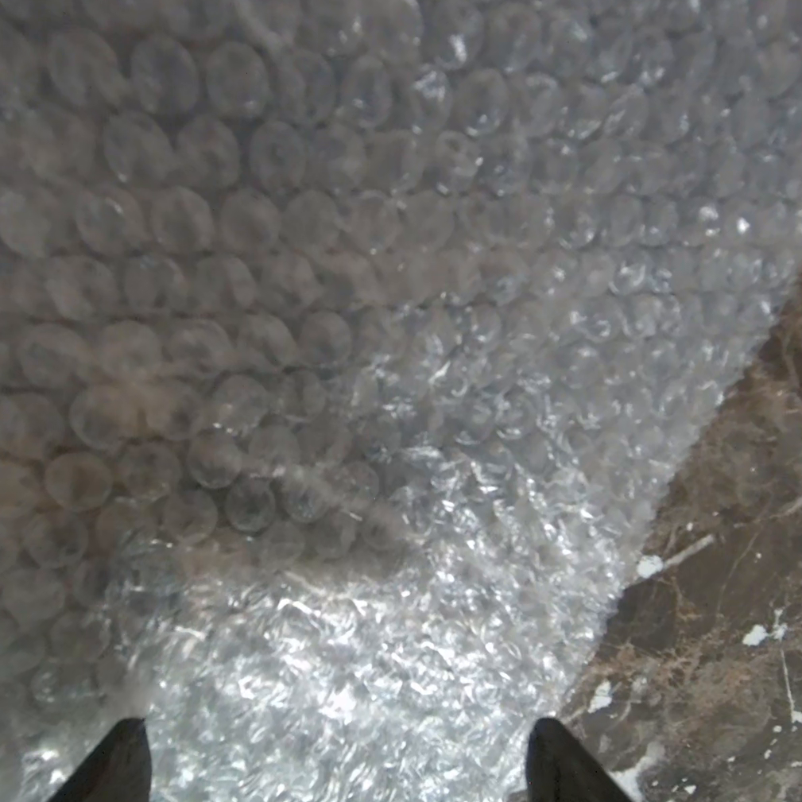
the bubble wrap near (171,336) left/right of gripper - Left
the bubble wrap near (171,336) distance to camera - 4 inches
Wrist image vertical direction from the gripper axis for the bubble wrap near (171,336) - Up
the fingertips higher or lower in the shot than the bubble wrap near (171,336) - Lower
